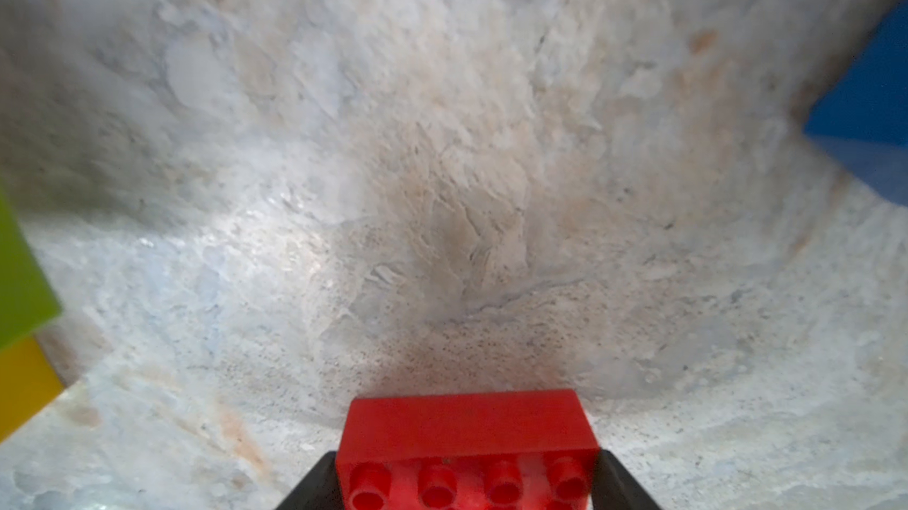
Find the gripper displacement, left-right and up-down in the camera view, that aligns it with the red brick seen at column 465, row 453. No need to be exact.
right 0 cm, up 1 cm
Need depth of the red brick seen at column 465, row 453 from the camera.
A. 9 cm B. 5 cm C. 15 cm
A
